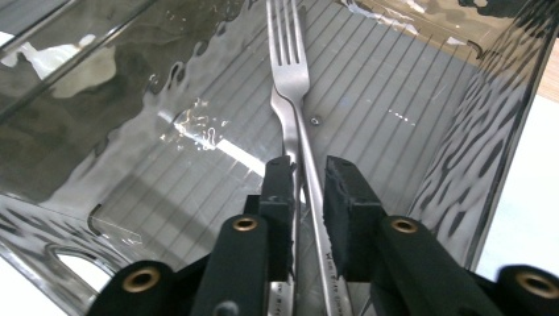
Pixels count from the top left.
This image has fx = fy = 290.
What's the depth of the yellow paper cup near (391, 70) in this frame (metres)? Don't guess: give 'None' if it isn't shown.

None

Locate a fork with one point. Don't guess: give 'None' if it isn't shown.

(293, 65)

